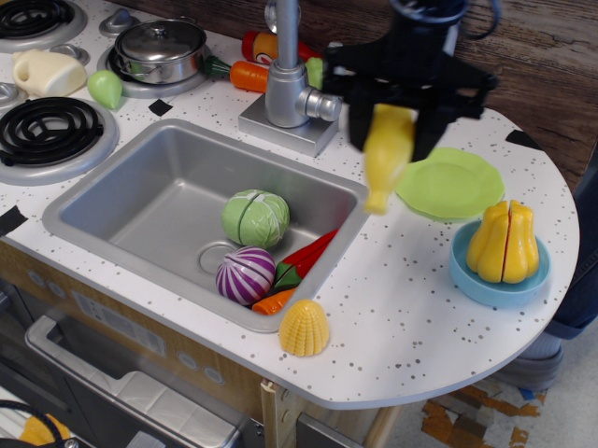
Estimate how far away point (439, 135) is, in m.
0.35
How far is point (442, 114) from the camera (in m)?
0.34
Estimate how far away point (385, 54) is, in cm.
33.8
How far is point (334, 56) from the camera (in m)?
0.33
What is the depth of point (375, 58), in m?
0.34
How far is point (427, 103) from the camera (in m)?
0.35
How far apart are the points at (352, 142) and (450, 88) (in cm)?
7.0
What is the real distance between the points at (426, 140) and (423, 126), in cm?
0.9
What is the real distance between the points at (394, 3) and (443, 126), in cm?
8.6
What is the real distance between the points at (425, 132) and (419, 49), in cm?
5.9
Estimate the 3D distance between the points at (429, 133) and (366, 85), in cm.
5.0
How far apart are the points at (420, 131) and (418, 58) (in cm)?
6.4
